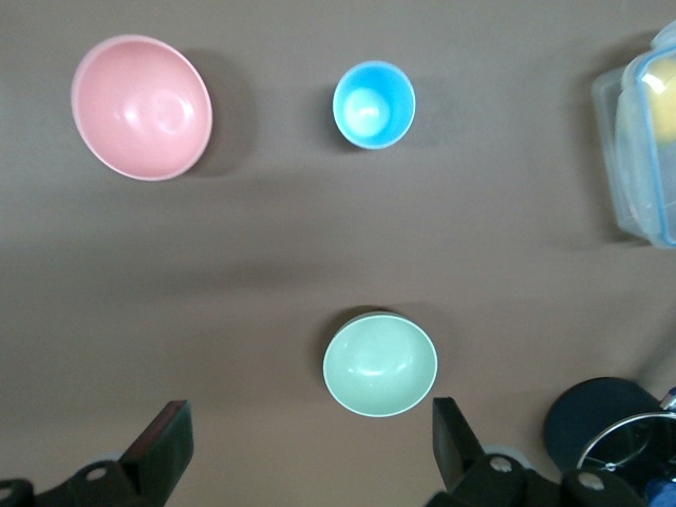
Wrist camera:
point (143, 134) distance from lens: 44.3 cm.
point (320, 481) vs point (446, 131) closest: Point (446, 131).
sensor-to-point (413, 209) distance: 48.5 cm.
